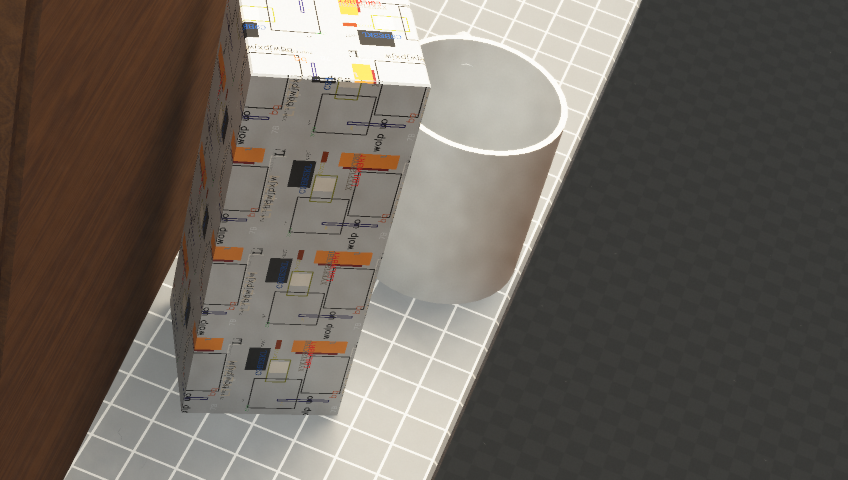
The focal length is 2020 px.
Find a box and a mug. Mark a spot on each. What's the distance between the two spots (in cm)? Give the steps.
Box: pixel (293, 200), depth ≈ 80.7 cm
Mug: pixel (470, 189), depth ≈ 92.3 cm
Gap in the image plane ≈ 7.4 cm
Depth gap = 92.3 - 80.7 = 11.6 cm
Distance = √(gap in the image plane² + depth gap²) = √(7.4² + 11.6²) = 13.8 cm
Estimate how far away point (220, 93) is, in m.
0.82
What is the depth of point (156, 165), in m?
0.82
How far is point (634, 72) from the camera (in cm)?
244.7
